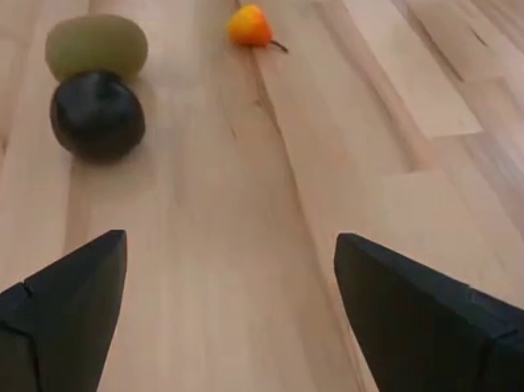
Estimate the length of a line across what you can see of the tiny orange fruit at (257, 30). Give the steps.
True size ≈ 3.1 cm
Edges: (255, 47), (260, 6)
Apparent size = √((260 − 255)² + (47 − 6)²) = 41 px
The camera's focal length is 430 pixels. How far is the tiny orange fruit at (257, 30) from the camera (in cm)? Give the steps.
Depth = focal length × true size / apparent size = 430 × 3.1 / 41 = 32.5 cm
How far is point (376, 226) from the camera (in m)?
0.242
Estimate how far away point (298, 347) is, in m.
0.202
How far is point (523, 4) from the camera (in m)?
0.374
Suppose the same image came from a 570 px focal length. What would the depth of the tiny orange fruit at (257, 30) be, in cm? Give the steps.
Depth = focal length × true size / apparent size = 570 × 3.1 / 41 = 43.1 cm
